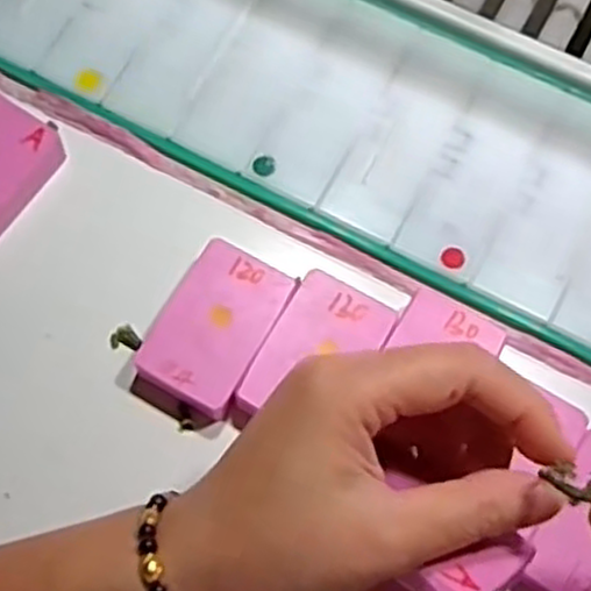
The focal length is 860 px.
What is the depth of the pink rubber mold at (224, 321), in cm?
37.1
